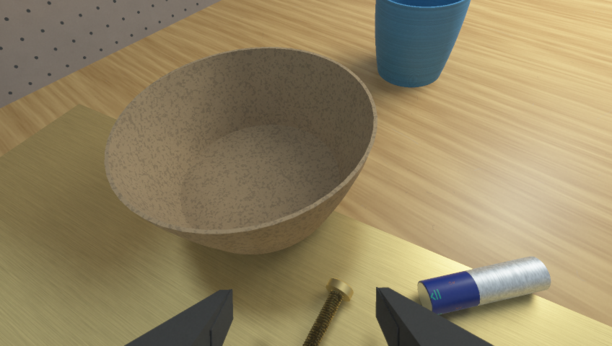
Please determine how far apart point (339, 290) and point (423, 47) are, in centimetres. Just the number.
21
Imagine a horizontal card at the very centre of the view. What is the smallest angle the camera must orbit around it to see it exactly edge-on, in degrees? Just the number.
50
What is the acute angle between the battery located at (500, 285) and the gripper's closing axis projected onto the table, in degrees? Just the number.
10
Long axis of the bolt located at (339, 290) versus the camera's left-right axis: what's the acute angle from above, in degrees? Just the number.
59
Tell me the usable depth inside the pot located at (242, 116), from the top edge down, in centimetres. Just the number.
6
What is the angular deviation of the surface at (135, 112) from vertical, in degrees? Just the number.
12
